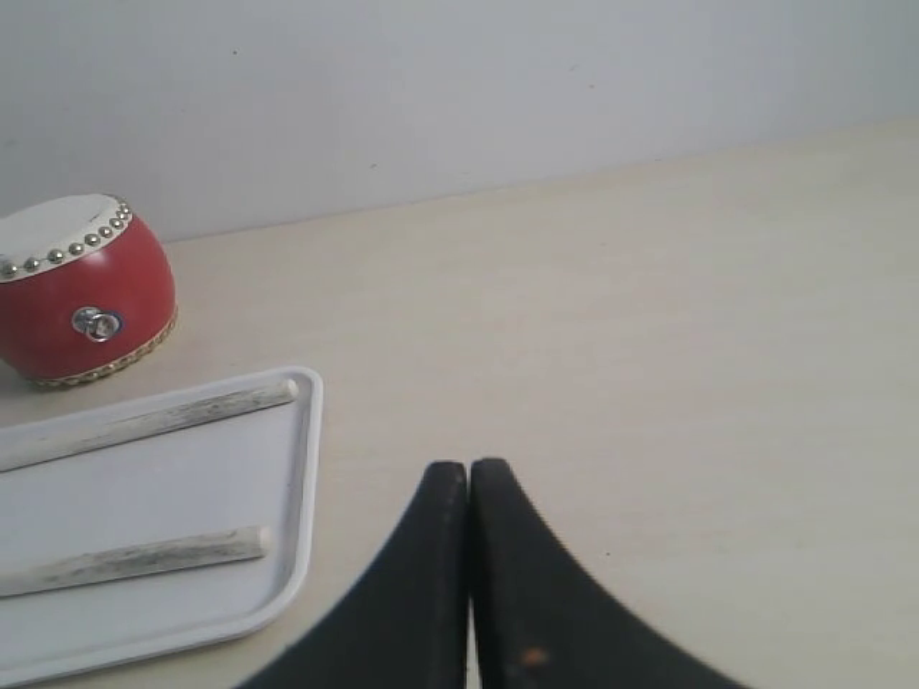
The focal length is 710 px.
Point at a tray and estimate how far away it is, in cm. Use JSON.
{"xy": [305, 475], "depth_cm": 38.0}
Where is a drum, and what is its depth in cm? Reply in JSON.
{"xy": [85, 292], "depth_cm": 47.8}
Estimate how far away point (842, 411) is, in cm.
36.0
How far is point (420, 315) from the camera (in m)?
0.509
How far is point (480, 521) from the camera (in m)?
0.095
